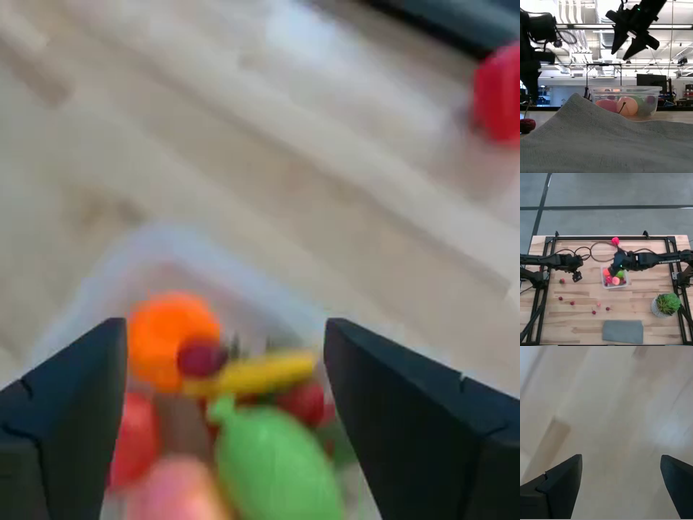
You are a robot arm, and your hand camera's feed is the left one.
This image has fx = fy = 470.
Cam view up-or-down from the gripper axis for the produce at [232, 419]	down
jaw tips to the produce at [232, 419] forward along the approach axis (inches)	3.1
